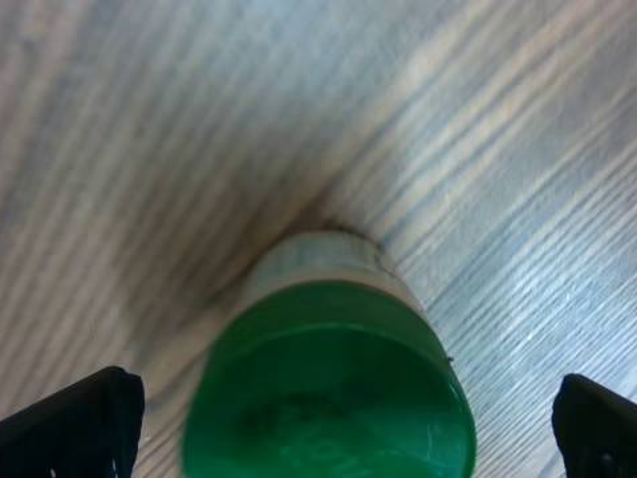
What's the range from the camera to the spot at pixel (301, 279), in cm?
11.0
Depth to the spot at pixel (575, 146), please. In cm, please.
15.9
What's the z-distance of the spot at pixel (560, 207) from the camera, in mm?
165
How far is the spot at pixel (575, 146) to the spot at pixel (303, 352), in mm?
137
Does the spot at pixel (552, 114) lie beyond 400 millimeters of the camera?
no
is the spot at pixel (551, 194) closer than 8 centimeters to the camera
no
